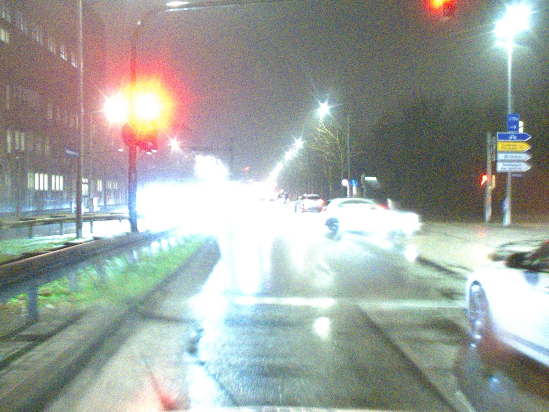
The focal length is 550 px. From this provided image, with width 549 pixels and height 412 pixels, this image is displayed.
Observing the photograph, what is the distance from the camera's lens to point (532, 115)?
1140 inches

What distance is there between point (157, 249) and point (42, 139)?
5132 centimetres

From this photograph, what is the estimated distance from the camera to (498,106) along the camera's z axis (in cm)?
2929

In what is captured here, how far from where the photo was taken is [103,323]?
6274mm

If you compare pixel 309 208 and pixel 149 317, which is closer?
pixel 149 317

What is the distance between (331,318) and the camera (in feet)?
24.5

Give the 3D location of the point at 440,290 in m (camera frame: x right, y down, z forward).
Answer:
(2.89, 1.41, 9.74)

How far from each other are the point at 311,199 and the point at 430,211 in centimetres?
1269

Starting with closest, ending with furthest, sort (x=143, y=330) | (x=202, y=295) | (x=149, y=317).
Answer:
1. (x=143, y=330)
2. (x=149, y=317)
3. (x=202, y=295)

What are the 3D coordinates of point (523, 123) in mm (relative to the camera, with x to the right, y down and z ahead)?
(13013, -4103, 29176)

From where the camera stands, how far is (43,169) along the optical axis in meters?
60.2

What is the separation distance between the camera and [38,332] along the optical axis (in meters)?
5.82

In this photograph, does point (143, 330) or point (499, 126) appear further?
point (499, 126)

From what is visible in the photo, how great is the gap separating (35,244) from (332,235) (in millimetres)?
12666

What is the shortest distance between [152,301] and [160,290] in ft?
2.80

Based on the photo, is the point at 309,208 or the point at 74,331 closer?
the point at 74,331

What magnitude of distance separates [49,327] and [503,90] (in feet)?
91.6

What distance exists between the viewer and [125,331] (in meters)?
6.41

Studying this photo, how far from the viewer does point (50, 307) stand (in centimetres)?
672

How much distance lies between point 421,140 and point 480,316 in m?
67.5

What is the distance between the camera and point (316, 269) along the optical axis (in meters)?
12.5

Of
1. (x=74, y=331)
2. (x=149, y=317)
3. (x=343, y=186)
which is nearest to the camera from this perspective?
(x=74, y=331)

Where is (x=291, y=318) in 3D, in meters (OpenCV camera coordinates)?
(0.23, 1.42, 7.37)
